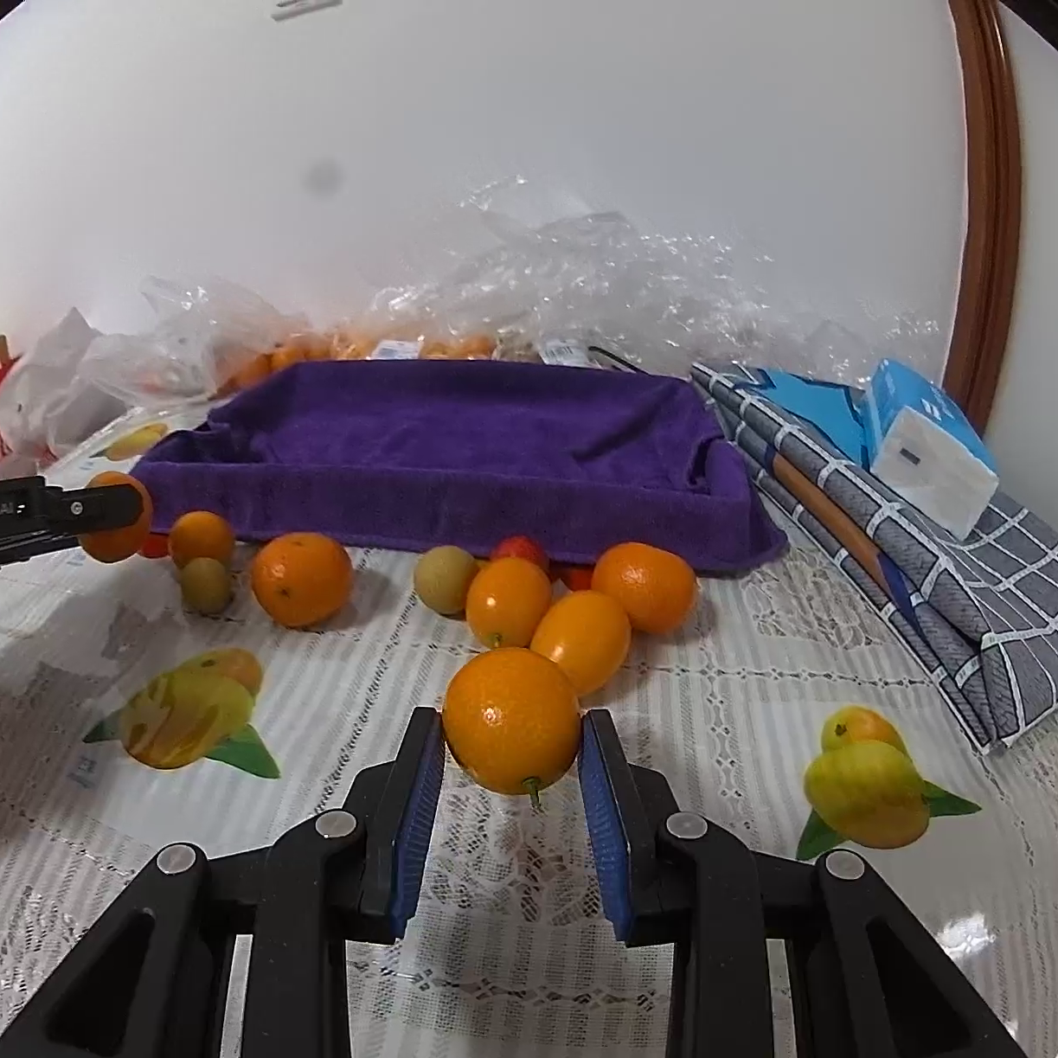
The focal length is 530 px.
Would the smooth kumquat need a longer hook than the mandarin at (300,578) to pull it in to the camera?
no
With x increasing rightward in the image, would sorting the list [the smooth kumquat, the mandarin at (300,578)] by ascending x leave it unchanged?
no
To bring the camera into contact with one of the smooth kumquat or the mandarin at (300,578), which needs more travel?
the mandarin
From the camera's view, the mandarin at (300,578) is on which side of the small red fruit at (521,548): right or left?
left
